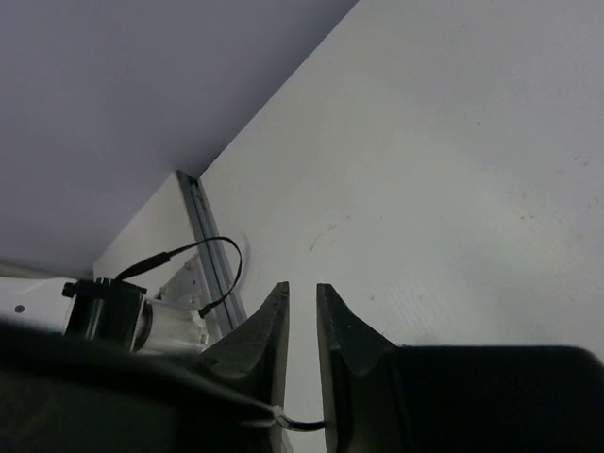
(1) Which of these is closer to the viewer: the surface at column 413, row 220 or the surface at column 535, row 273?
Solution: the surface at column 535, row 273
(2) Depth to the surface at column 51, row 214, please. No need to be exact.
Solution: 61 cm
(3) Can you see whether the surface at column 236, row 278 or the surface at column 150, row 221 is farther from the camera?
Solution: the surface at column 150, row 221
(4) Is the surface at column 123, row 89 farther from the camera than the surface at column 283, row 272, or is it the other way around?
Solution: the surface at column 123, row 89
